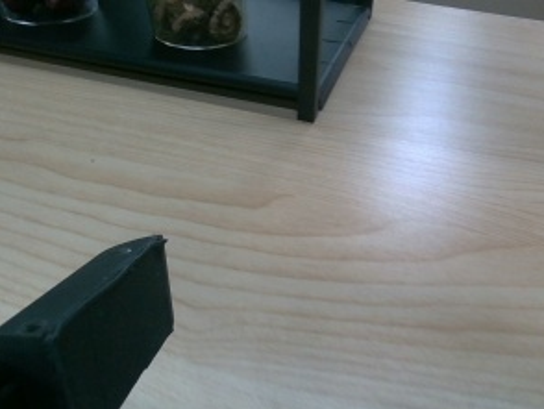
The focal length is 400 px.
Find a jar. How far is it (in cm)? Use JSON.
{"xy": [195, 23], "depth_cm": 25.7}
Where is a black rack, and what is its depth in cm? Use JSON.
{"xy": [278, 69], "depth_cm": 25.2}
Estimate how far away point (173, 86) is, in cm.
24.7
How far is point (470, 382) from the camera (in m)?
0.127
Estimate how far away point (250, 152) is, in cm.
20.4
